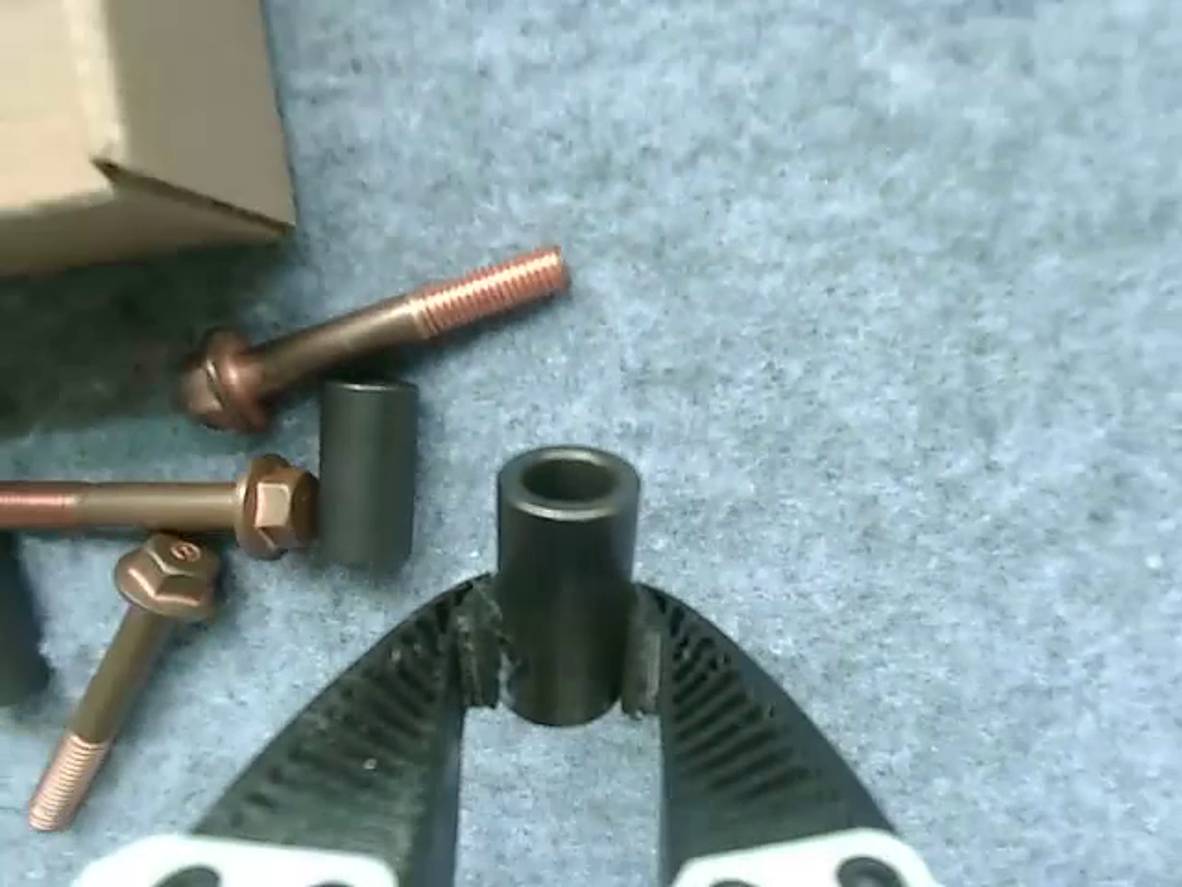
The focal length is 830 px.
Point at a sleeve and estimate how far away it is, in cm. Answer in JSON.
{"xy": [564, 555], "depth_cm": 10.6}
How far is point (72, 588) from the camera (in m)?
0.174
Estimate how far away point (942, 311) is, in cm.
15.5
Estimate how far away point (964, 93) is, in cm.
14.9
